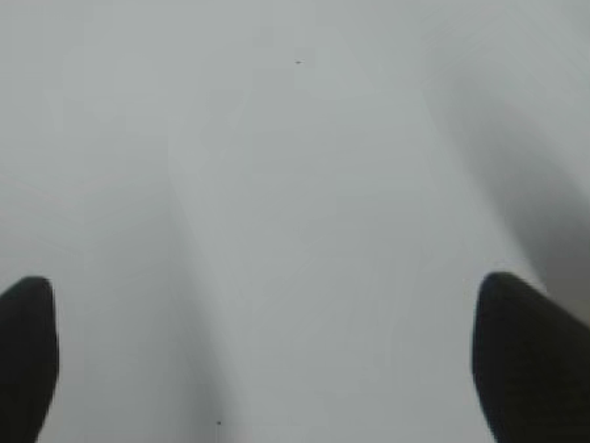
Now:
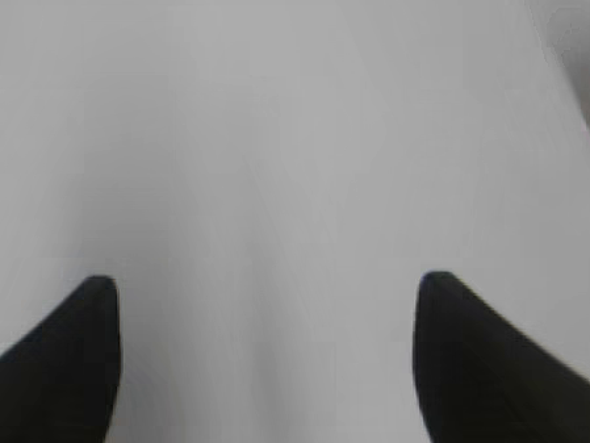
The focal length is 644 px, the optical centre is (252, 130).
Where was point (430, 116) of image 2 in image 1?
[314, 299]
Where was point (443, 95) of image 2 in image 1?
[327, 258]
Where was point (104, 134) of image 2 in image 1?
out of view
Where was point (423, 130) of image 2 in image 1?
[308, 328]
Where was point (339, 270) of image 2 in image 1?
out of view
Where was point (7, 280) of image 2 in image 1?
out of view
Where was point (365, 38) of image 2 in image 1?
[197, 164]
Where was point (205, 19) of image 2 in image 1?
out of view
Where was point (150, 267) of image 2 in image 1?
out of view
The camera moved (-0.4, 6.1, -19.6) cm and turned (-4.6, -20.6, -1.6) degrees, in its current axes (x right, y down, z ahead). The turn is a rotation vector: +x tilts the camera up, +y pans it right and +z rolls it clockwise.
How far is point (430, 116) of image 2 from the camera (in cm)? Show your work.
In image 1: (314, 299)
Lens distortion: small
With the camera's turn undone = (314, 299) rotated by (4.6, 20.6, 1.6) degrees = (559, 264)
Disparity in y = 264 − 116 = 148 px
Pixels from centre = 264 − 130 = 134 px
Depth = (focal length × move down − pixels from centre × move ahead) ÷ disparity = (644 × 6.1 − 134 × (-19.6)) ÷ 148 = (3928.4 − (-2626.4)) ÷ 148 = 6554.8 ÷ 148 = 44.3 cm
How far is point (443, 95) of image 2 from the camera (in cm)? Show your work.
In image 1: (327, 258)
Lens distortion: small
With the camera's turn undone = (327, 258) rotated by (4.6, 20.6, 1.6) degrees = (577, 222)
Disparity in x = 577 − 443 = 134 px
Pixels from centre = 577 − 252 = 325 px
Depth = (focal length × move right − pixels from centre × move ahead) ÷ disparity = (644 × (-0.4) − 325 × (-19.6)) ÷ 134 = (-257.6 − (-6370)) ÷ 134 = 6112.4 ÷ 134 = 45.6 cm
